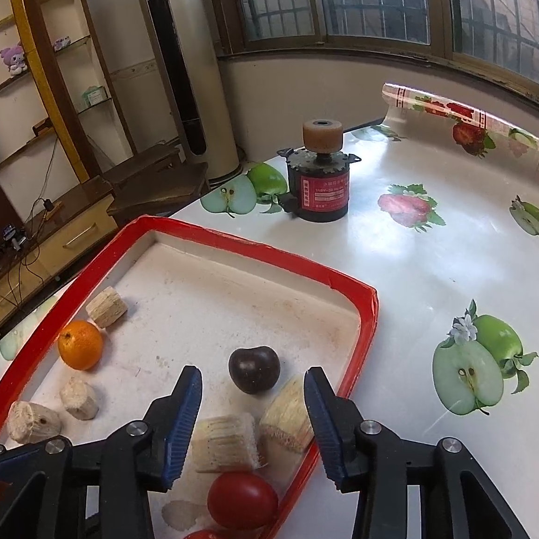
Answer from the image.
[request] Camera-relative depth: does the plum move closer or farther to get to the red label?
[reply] farther
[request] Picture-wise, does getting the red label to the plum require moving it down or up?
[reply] down
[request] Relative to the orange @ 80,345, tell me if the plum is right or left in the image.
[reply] right
